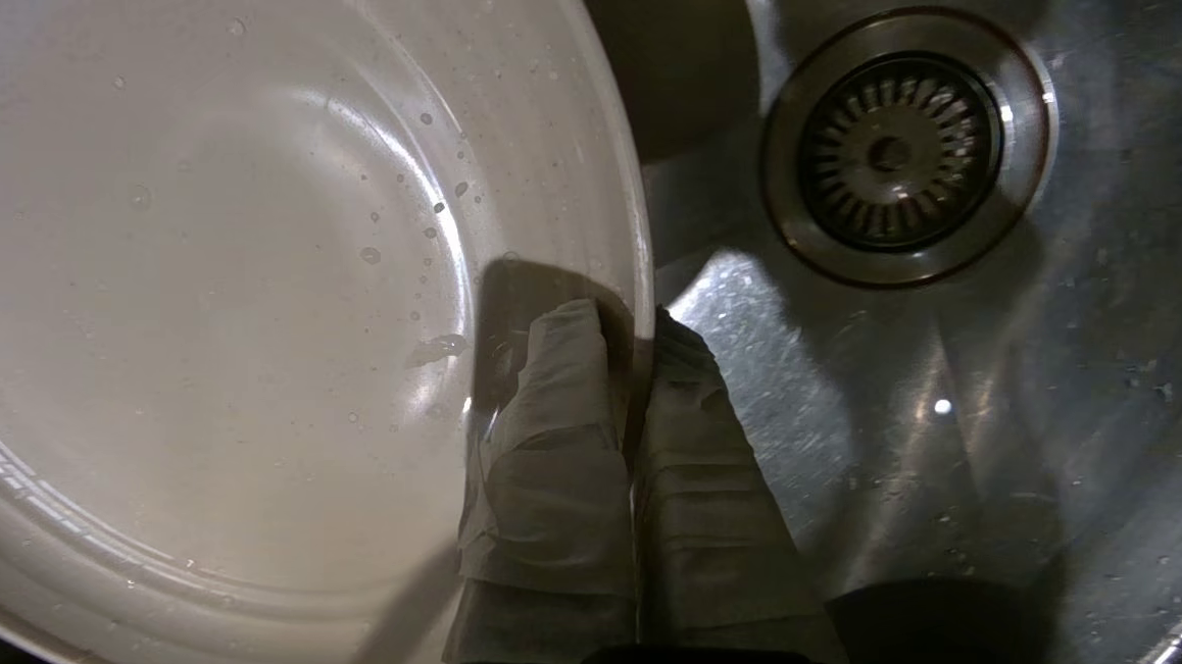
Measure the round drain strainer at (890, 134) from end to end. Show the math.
Real size ~ 11.1 cm
Edges: (809, 60), (1001, 236)
Size in the image = sqrt((1001 - 809)**2 + (236 - 60)**2) = 260 px
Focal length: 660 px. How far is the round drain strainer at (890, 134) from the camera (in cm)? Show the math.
Distance from the camera = focal length * real size / size in the image = 660 * 11.1 / 260 = 28.2 cm
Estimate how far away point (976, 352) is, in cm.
29.2
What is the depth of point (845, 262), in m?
0.292
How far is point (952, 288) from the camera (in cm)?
28.6
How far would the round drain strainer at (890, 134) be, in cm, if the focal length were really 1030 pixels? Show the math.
Distance from the camera = focal length * real size / size in the image = 1030 * 11.1 / 260 = 44.0 cm
